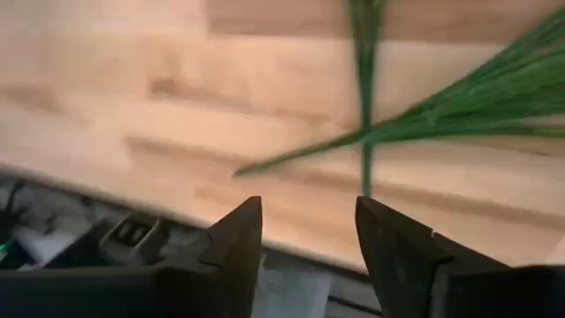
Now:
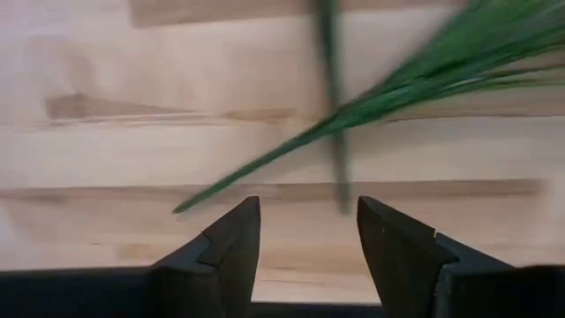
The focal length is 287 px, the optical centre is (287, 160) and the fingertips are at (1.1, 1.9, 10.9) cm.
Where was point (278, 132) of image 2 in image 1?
[315, 130]
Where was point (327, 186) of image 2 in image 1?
[353, 181]
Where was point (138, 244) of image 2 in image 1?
[208, 189]
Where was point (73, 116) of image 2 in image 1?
[167, 94]
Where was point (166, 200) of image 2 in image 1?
[228, 165]
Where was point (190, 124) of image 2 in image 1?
[247, 112]
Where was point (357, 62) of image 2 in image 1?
[390, 85]
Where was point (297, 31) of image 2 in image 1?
[337, 52]
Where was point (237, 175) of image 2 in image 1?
[281, 158]
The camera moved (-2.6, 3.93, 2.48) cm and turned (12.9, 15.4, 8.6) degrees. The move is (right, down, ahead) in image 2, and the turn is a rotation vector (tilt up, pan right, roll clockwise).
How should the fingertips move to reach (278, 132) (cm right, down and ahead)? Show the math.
Match in image 1: (315, 130)
Lens distortion: small
Without the rotation = (315, 130) rotated by (-12.9, -15.4, -8.6) degrees = (237, 197)
Parallax in y = 197 − 132 = 65 px
Pixels from centre = 197 − 160 = 37 px
Depth = (focal length × move down − pixels from centre × move ahead) ÷ parallax = (287 × 3.93 − 37 × 2.48) ÷ 65 = (1127.91 − 91.76) ÷ 65 = 1036.15 ÷ 65 = 15.9 cm
Right of the camera = (x − centre x) × depth ÷ focal length = (278 − 287) × 15.9 ÷ 287 = -0.5 cm
Down from the camera = (y − centre y) × depth ÷ focal length = (132 − 160) × 15.9 ÷ 287 = -1.6 cm
From the fingertips = (right, down, depth) − fingertips = (-0.5, -1.6, 15.9) − (1.1, 1.9, 10.9) = (-1.6, -3.5, 5.0) cm
Between the fingers? no
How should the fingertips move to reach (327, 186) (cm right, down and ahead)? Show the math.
Match in image 1: (353, 181)
Lens distortion: small
Without the rotation = (353, 181) rotated by (-12.9, -15.4, -8.6) degrees = (283, 242)
Parallax in y = 242 − 186 = 56 px
Pixels from centre = 242 − 160 = 82 px
Depth = (focal length × move down − pixels from centre × move ahead) ÷ parallax = (287 × 3.93 − 82 × 2.48) ÷ 56 = (1127.91 − 203.36) ÷ 56 = 924.55 ÷ 56 = 16.5 cm
Right of the camera = (x − centre x) × depth ÷ focal length = (327 − 287) × 16.5 ÷ 287 = 2.3 cm
Down from the camera = (y − centre y) × depth ÷ focal length = (186 − 160) × 16.5 ÷ 287 = 1.5 cm
From the fingertips = (right, down, depth) − fingertips = (2.3, 1.5, 16.5) − (1.1, 1.9, 10.9) = (1.2, -0.4, 5.6) cm
Between the fingers? no
